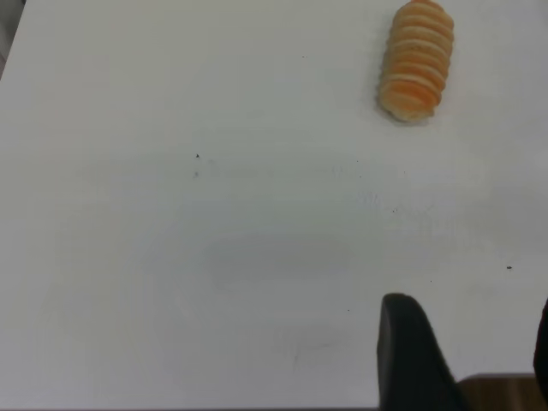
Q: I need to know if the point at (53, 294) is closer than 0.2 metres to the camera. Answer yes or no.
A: No
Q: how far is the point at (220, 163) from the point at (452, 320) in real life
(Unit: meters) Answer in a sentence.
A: A string stretched from the point at (452, 320) to the point at (220, 163) would measure 0.250 metres.
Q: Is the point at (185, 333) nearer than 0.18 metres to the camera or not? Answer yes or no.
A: No
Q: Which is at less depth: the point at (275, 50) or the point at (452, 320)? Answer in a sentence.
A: Out of the point at (275, 50) and the point at (452, 320), closest to the camera is the point at (452, 320).
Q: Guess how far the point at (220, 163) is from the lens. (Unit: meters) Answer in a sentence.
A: The distance between the lens and the point at (220, 163) is 0.500 metres.
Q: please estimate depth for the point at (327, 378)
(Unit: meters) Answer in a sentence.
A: From where the picture was taken, the point at (327, 378) is about 0.411 metres away.
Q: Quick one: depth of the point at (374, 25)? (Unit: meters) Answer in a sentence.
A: The scene depth at the point at (374, 25) is 0.581 metres.
